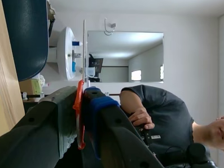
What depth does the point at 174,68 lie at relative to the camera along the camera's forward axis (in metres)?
2.77

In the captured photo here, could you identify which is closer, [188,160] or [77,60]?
[188,160]

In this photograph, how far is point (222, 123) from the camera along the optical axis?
41.49 inches

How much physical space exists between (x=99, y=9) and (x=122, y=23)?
0.33 metres

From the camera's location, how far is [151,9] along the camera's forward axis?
2.60 meters

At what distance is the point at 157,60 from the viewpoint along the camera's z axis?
114.03 inches

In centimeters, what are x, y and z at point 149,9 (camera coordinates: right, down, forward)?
(43.0, -86.6, 259.5)

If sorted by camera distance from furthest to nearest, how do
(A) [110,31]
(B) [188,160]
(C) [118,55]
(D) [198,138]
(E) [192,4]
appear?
1. (C) [118,55]
2. (A) [110,31]
3. (E) [192,4]
4. (D) [198,138]
5. (B) [188,160]

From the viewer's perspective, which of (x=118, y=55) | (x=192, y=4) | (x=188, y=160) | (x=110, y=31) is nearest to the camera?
(x=188, y=160)

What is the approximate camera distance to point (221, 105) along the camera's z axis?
8.926 feet

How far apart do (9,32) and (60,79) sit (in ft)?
6.80

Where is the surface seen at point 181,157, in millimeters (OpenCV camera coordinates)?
(326, 347, 1042)

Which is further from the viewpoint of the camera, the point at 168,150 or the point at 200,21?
the point at 200,21

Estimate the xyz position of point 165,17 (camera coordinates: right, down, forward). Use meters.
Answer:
(0.654, -0.818, 2.746)

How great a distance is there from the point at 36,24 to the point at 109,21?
7.356 feet

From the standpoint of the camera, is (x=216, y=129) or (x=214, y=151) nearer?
(x=216, y=129)

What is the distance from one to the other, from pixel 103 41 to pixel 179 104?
185.1 cm

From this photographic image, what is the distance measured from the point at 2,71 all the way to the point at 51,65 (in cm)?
215.7

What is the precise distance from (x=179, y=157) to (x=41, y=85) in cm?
165.5

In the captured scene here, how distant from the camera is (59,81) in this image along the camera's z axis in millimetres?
2536

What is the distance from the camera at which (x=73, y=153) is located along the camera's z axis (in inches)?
39.00

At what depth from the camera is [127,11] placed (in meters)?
2.65

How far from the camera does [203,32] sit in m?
2.78
